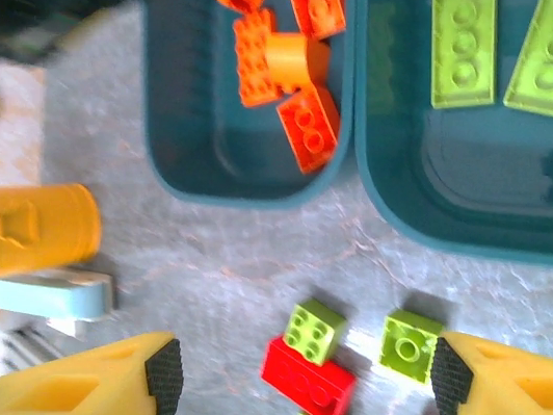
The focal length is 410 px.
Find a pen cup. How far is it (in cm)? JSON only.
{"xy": [30, 229], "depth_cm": 38.1}
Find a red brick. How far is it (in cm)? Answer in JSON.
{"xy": [308, 381], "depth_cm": 27.6}
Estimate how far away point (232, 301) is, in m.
0.339
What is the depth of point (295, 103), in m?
0.265
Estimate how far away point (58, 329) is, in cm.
47.3
